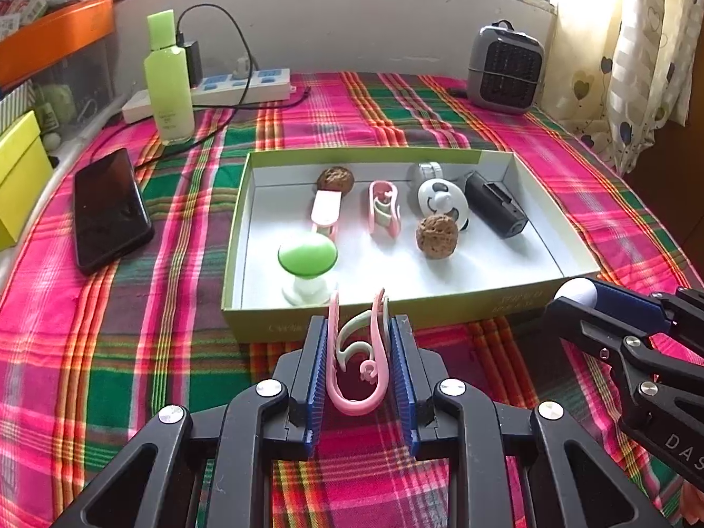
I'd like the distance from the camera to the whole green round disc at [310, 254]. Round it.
18 centimeters
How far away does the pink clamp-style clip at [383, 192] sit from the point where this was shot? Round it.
25 centimeters
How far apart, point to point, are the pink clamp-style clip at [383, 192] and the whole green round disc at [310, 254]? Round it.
10 centimeters
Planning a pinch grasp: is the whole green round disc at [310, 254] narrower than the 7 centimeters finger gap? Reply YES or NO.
YES
